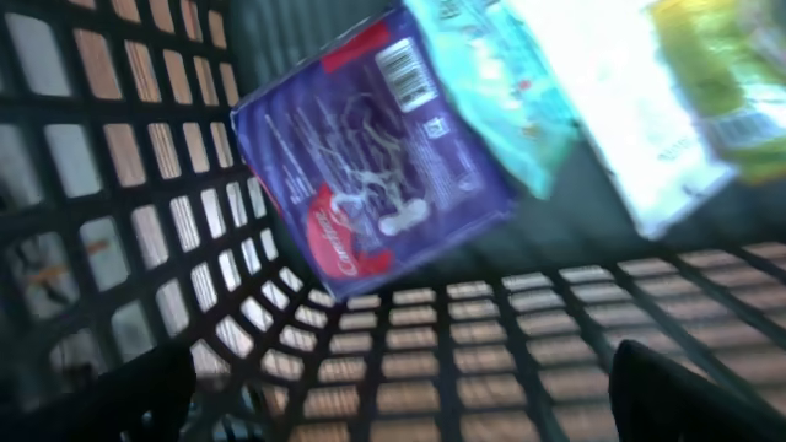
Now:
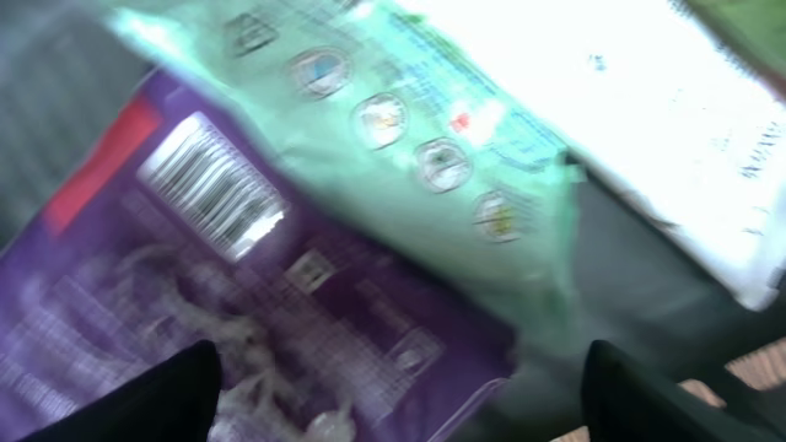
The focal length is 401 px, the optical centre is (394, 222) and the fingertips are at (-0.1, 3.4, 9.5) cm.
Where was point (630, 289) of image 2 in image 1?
[579, 207]
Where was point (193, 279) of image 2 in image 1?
[383, 114]
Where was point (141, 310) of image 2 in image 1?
[349, 123]
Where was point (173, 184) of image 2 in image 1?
[389, 67]
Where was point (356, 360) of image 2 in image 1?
[441, 178]
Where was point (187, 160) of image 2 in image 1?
[399, 57]
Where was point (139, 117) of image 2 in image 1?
[381, 30]
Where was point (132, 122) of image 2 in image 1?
[377, 31]
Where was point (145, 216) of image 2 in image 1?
[371, 77]
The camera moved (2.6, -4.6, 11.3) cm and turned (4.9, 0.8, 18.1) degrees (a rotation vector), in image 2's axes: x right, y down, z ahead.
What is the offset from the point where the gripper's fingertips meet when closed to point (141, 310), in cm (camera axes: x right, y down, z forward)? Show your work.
Same point in image 1: (349, 123)
Lens distortion: small
With the camera's turn undone = (349, 123) rotated by (-4.9, -0.8, -18.1) degrees = (321, 177)
Disparity in x = 321 - 141 = 180 px
Pixels from centre = 321 - 394 = -73 px
Depth = (focal length * move right - pixels from centre * move ahead) / disparity = (401 * 2.6 - (-73) * 11.3) / 180 = (1042.6 - (-824.9)) / 180 = 1867.5 / 180 = 10.4 cm
Right of the camera = (x - centre x) * depth / focal length = (141 - 394) * 10.4 / 401 = -6.6 cm
Down from the camera = (y - centre y) * depth / focal length = (310 - 222) * 10.4 / 401 = 2.3 cm
From the fingertips = (right, down, depth) - fingertips = (-6.6, 2.3, 10.4) - (-0.1, 3.4, 9.5) = (-6.5, -1.1, 0.9) cm
Between the fingers? no
